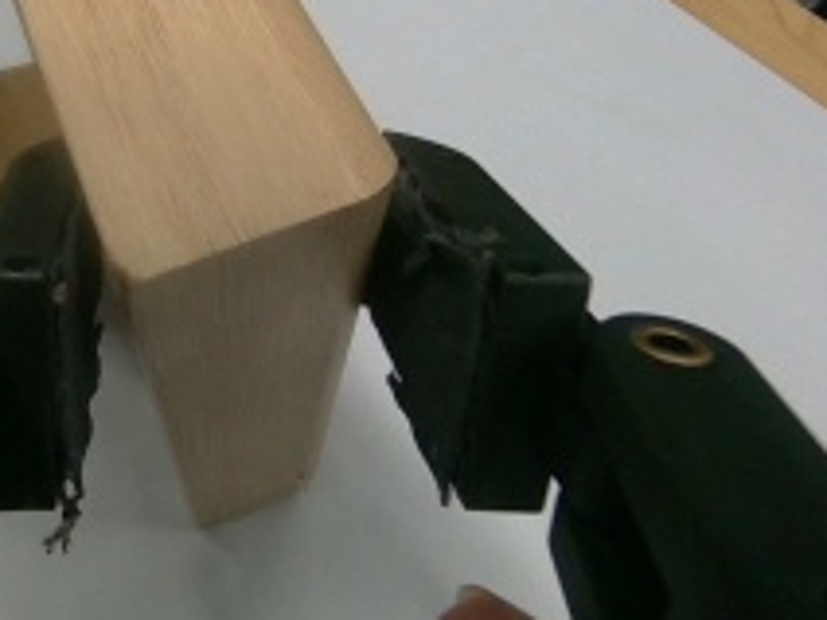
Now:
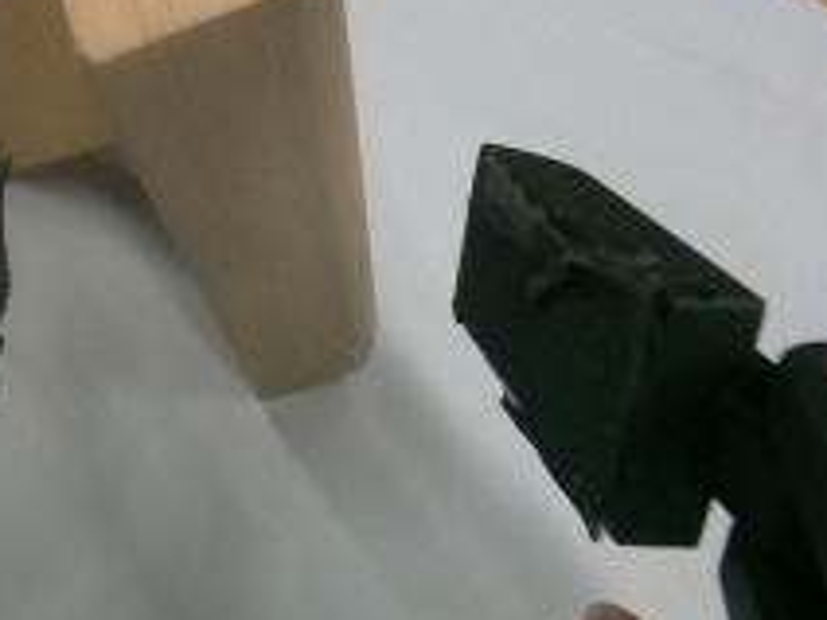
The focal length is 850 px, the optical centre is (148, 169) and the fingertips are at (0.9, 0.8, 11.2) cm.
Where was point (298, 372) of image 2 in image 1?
[244, 504]
